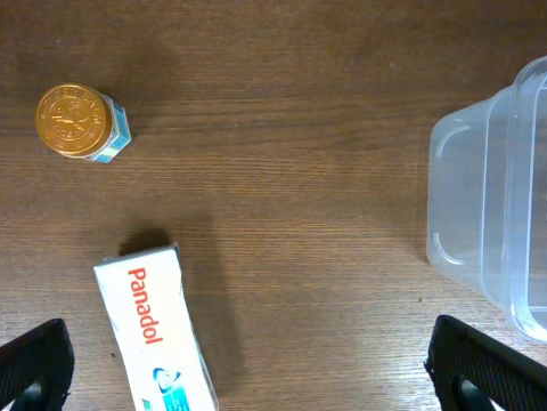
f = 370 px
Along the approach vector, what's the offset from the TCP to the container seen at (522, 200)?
8 cm forward.
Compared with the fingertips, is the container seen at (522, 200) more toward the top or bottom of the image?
The container seen at (522, 200) is closer to the top edge than the fingertips.
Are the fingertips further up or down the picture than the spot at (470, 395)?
In the picture, the fingertips appear further up.
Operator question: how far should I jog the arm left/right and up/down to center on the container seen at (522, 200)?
Just 12 cm to the right and 0 cm up.
